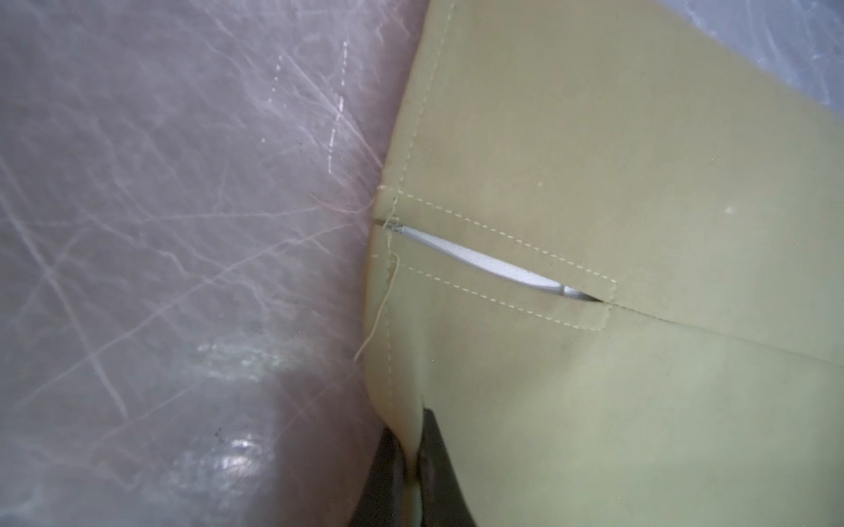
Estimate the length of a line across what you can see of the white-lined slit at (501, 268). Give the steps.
Actual size ≈ 7.0 cm
Endpoints: (389, 226), (585, 300)
Apparent size = √((585 - 389)² + (300 - 226)²) = 210 px
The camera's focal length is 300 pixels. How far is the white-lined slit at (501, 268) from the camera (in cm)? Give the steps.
Depth = focal length · actual size / apparent size = 300 · 7.0 / 210 = 10.0 cm
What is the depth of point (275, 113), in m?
0.09
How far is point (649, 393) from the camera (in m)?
0.10
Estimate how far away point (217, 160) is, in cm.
8.8
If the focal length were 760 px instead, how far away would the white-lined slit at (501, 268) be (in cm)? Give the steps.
Depth = focal length · actual size / apparent size = 760 · 7.0 / 210 = 25.3 cm
